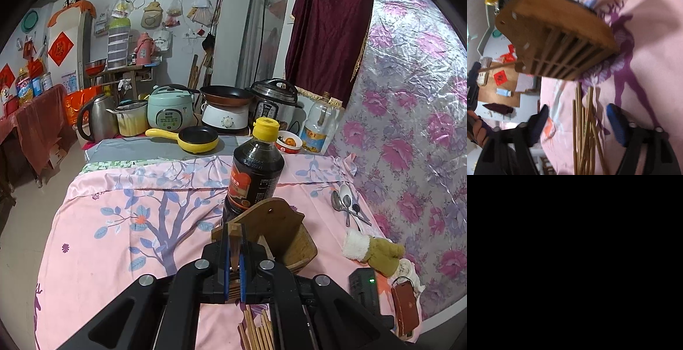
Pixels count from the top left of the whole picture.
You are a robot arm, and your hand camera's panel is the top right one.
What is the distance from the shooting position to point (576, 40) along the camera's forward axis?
89 millimetres

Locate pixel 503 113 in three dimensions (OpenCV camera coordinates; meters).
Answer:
(-1.684, 0.651, 1.805)

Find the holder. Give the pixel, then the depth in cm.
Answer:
(552,42), 8.9 cm

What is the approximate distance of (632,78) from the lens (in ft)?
0.278

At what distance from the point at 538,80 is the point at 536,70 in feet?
6.489

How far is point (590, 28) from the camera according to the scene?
0.287ft

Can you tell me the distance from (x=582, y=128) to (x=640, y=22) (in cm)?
17.4

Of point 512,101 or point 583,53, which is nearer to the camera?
point 583,53

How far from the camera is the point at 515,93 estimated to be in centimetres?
209.3

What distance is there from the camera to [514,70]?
2175 millimetres

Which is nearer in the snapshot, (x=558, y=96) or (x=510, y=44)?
(x=558, y=96)

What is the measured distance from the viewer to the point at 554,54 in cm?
11.1

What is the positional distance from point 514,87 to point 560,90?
93.32 inches

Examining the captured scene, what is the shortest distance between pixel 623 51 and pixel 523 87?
2.349 metres

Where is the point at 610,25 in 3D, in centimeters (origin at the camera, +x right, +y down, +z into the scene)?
(5.2, -9.0, 11.5)

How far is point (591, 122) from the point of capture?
0.135 m

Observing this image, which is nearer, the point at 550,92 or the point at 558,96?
the point at 558,96

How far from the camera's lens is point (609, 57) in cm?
11.5
